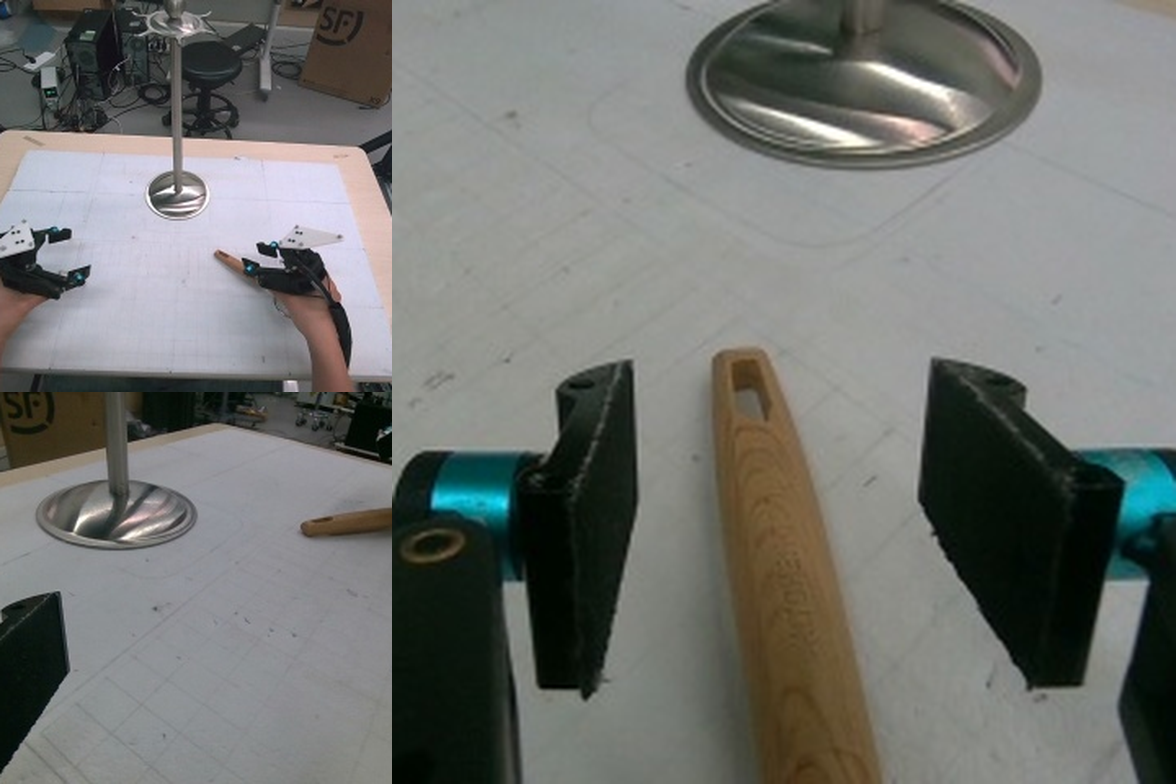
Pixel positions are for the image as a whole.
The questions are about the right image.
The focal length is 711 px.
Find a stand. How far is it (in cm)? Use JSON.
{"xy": [867, 77], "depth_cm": 28.0}
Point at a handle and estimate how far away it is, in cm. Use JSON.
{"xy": [776, 553], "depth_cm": 15.3}
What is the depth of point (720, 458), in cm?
17.8
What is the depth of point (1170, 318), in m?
0.209
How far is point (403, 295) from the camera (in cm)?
23.5
